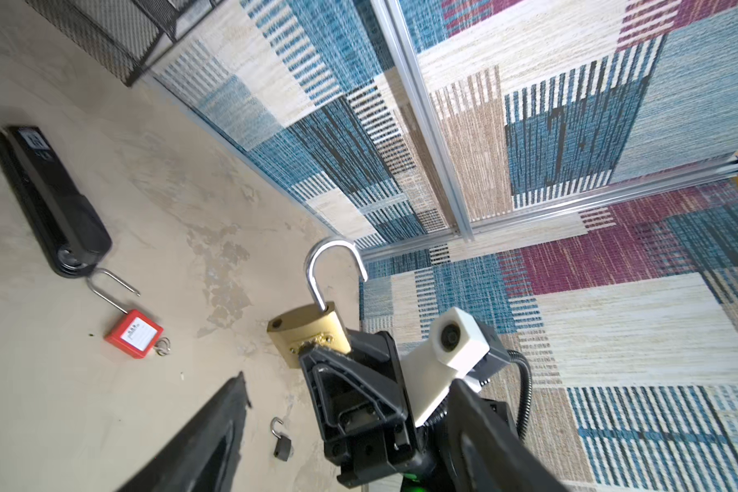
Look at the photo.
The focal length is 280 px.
Q: The arm nudges the black stapler at (69,229) directly toward the brass padlock at (309,325). In which image direction does the black stapler at (69,229) move, right or left?
A: right
Q: Which direction, left or right as seen in the image, should the brass padlock at (309,325) be nudged to get it closer to the black stapler at (69,229)?
A: left
